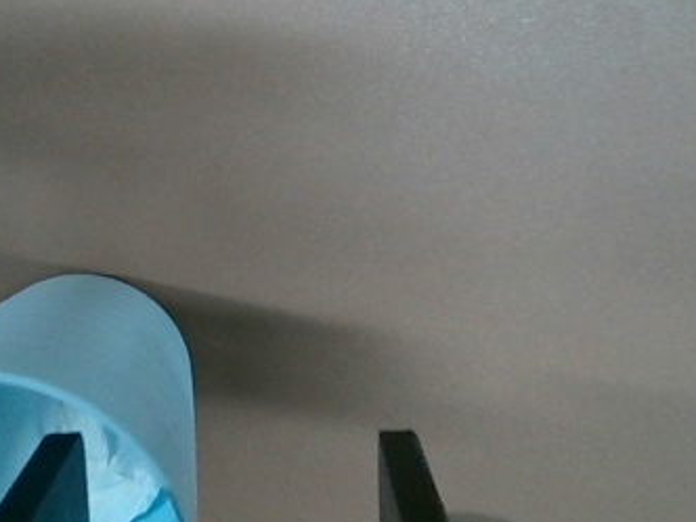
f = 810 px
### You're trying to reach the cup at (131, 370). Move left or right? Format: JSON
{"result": "left"}

